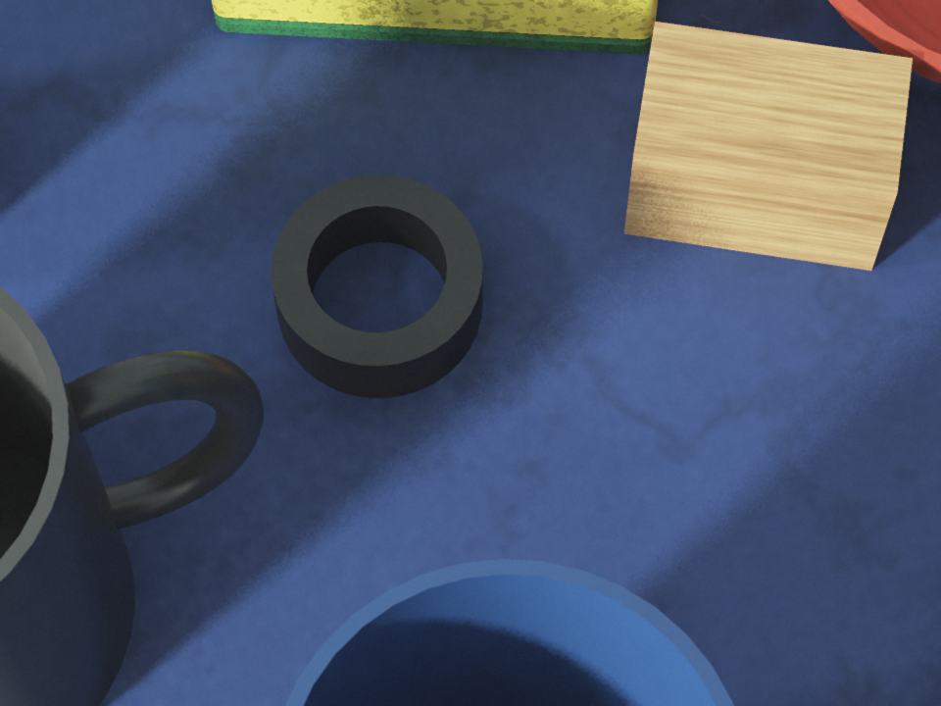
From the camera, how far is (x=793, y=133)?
22.51 inches

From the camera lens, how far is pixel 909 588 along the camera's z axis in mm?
571

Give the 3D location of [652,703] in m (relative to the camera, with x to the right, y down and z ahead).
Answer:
(0.035, 0.067, 0.489)

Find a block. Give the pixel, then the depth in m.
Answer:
[767, 145], 0.571 m

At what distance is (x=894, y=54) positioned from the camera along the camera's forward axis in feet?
1.935

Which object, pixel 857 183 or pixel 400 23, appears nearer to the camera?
pixel 857 183

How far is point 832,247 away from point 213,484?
156 mm

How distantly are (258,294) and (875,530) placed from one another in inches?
6.04

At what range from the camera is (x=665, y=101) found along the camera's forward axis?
1.887ft

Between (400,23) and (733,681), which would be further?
(400,23)

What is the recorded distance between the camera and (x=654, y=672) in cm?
47.9

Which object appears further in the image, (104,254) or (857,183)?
(104,254)

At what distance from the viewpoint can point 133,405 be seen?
0.498 meters

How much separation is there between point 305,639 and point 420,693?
0.067 meters

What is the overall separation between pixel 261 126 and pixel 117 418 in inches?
3.24

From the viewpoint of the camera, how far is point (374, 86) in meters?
0.623

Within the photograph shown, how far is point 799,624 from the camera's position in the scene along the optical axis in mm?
568

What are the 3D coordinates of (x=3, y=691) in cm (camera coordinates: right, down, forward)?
(-9.3, 6.8, 50.9)
